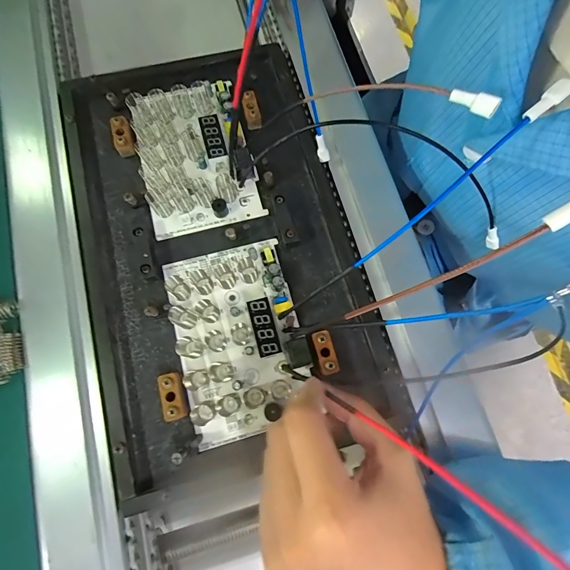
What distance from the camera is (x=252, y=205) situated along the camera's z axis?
0.271 metres

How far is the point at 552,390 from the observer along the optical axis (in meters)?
0.994

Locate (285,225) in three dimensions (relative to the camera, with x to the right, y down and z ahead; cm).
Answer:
(0.0, -4.7, 26.2)

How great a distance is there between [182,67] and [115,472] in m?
0.322

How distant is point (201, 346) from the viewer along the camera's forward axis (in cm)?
24.2

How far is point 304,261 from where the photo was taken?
26.1 cm

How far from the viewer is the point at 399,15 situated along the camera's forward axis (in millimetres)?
1311

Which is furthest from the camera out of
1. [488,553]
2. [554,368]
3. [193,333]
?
[554,368]

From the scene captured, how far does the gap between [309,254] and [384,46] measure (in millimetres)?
1444

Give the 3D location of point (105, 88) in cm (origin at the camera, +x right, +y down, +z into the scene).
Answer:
(-15.2, -16.7, 28.2)

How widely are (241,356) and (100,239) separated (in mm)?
144

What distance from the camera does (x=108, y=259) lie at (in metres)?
0.255

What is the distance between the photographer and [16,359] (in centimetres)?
22.2

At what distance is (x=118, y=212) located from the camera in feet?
0.867

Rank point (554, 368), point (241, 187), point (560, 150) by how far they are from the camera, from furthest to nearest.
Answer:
point (554, 368)
point (241, 187)
point (560, 150)

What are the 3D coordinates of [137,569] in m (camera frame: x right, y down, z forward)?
(-0.094, 0.182, 0.212)

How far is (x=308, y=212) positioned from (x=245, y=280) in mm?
76

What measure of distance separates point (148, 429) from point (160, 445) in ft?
0.044

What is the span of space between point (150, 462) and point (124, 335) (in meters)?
0.089

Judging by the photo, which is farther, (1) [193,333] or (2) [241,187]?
(2) [241,187]

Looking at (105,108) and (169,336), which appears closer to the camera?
(169,336)

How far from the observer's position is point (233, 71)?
0.300m

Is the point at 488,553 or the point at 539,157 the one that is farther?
the point at 539,157
